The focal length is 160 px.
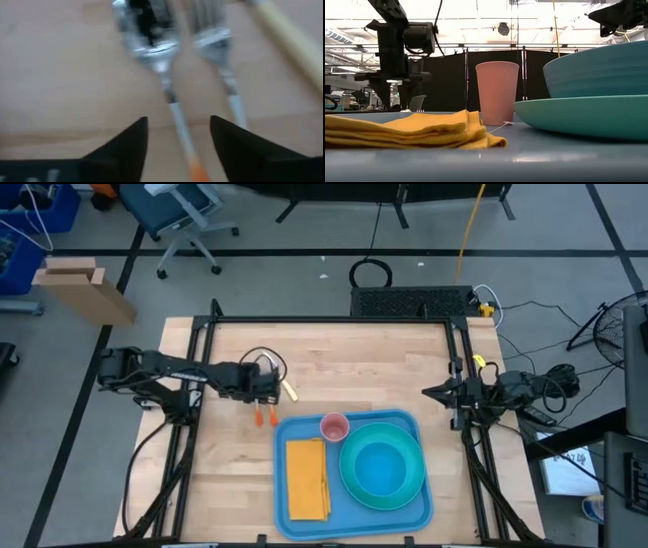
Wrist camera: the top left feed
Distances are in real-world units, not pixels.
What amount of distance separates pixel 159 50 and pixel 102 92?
2.31 inches

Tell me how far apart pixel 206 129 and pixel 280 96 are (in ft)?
0.226

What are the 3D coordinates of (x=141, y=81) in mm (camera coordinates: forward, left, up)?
(135, 17, 10)

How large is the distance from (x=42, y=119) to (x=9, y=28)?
0.254ft

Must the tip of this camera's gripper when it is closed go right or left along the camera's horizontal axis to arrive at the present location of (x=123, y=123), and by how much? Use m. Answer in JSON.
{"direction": "left", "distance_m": 0.044}

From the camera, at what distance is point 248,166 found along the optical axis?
0.216 feet

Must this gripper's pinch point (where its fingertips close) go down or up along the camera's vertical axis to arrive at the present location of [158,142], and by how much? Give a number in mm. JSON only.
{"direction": "down", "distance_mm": 24}

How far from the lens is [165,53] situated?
0.123m

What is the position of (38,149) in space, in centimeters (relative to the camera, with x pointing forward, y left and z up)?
(14.2, 10.9, -5.0)

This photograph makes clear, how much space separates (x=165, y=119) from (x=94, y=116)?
0.061 m

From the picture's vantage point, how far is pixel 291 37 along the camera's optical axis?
0.133 meters

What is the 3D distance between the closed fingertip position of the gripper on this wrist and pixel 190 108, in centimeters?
3.2

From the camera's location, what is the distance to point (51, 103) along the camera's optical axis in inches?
5.41

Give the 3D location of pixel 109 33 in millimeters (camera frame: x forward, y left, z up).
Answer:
(131, 43, 48)

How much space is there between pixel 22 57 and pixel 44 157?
8.7cm

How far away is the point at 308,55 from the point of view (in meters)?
0.135

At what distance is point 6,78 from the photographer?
13.5 cm

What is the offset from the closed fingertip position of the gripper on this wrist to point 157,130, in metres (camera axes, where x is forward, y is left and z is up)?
(0.031, 0.015, -0.013)

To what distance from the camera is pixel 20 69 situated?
5.27 inches

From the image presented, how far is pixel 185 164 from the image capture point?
0.471 ft

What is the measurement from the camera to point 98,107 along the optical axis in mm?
138

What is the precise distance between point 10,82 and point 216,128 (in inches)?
6.54
